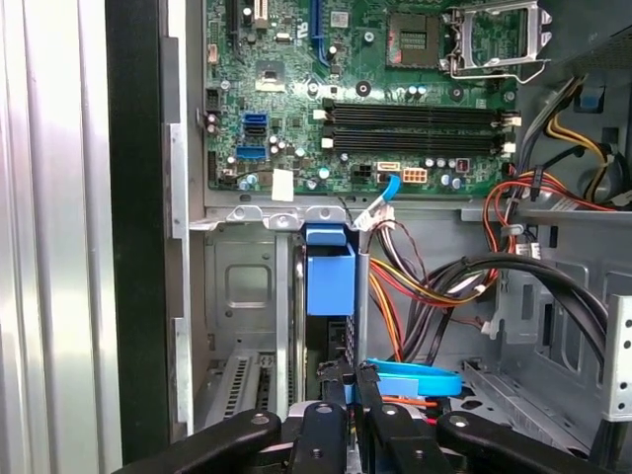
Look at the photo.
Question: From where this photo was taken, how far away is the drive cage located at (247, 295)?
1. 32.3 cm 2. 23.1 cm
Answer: 1.

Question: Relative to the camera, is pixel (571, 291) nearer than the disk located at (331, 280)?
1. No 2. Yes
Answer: 1.

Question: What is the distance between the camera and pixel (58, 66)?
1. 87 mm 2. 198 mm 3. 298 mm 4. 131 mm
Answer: 3.

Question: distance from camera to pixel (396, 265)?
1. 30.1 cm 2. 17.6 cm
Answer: 1.

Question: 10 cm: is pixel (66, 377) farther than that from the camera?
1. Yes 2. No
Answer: 1.

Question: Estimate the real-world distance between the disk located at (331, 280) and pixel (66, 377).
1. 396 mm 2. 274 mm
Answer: 2.

